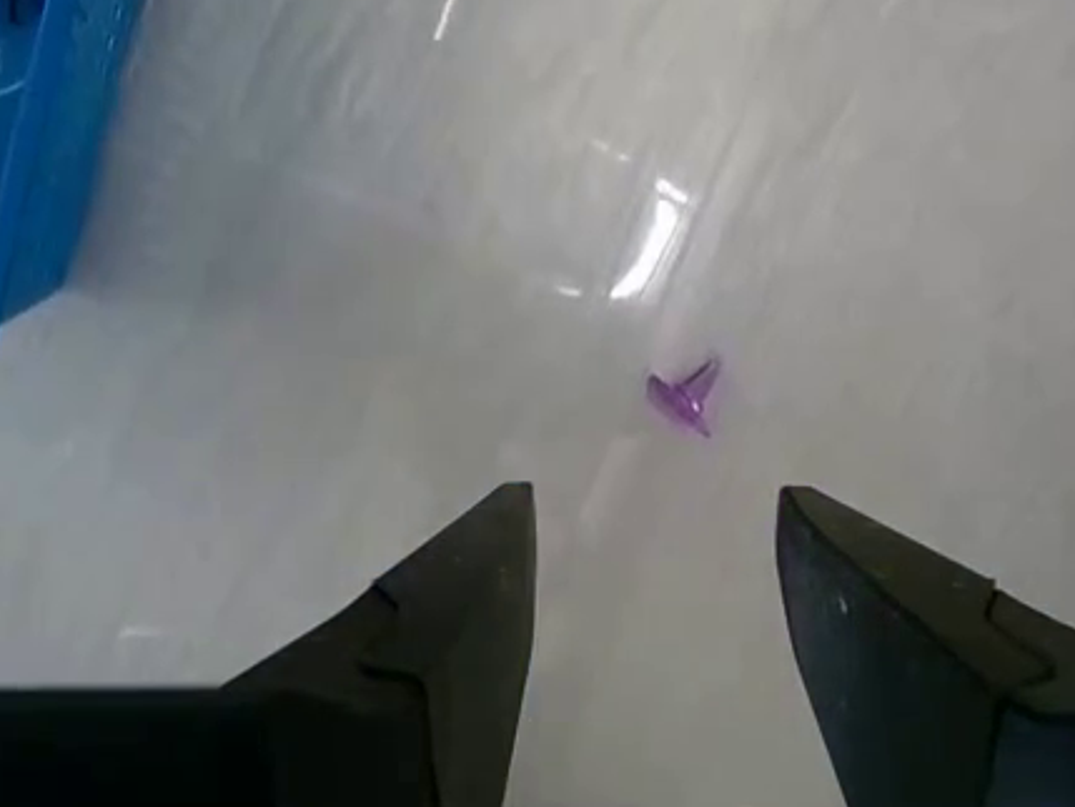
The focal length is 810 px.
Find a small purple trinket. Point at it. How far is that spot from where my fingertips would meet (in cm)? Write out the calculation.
Where the fingertips would meet: at (661, 520), depth ≈ 11.0 cm
Small purple trinket: at (675, 397), depth ≈ 23.6 cm
Ahead = object depth - fingertip depth = 23.6 - 11.0 = 12.6 cm
Right of the fingertips ≈ 1.6 cm
Down from the fingertips ≈ -1.4 cm
Straight-line distance = √(ahead² + right² + down²) = √(12.6² + 1.6² + (-1.4)²) = 12.8 cm
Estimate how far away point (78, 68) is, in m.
0.168
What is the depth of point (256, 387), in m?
0.219
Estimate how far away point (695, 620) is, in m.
0.246
